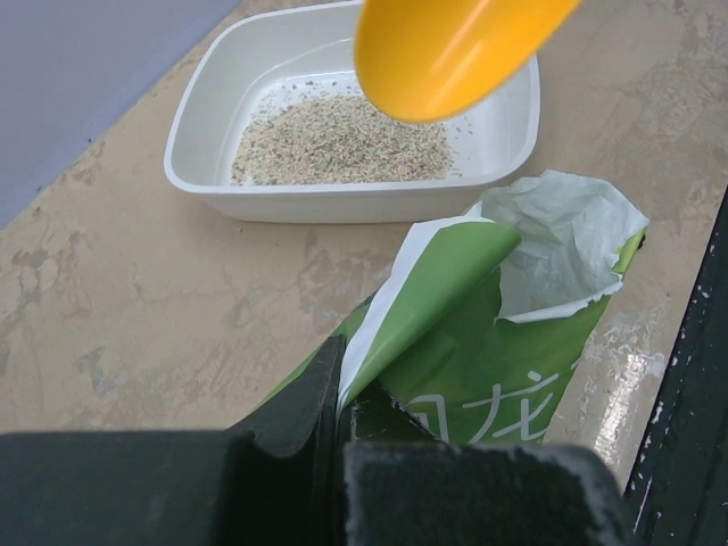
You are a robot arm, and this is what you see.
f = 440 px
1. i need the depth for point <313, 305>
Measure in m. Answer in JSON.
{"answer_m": 0.418}
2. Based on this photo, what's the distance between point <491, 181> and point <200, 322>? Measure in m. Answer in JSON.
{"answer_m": 0.298}
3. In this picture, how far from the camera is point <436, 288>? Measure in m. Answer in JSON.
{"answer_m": 0.113}
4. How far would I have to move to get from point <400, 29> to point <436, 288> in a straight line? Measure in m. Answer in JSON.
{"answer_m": 0.094}
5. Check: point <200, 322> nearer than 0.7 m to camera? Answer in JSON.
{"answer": true}
